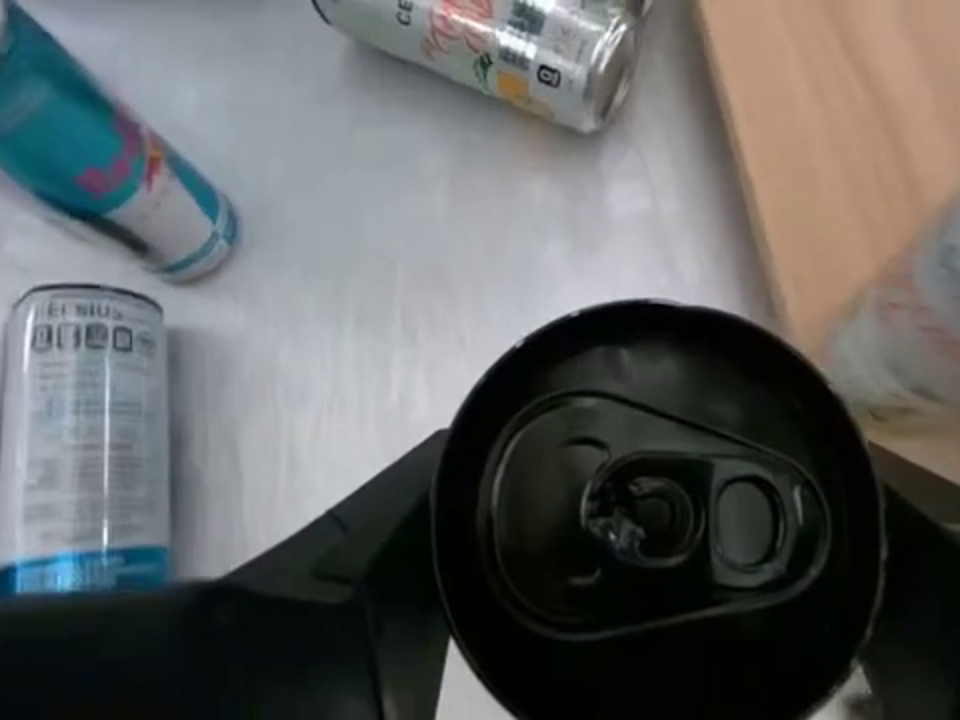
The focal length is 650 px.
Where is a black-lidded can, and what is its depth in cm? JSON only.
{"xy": [663, 549], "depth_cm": 7.7}
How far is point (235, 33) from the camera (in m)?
0.359
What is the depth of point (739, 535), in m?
0.078
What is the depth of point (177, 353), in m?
0.307
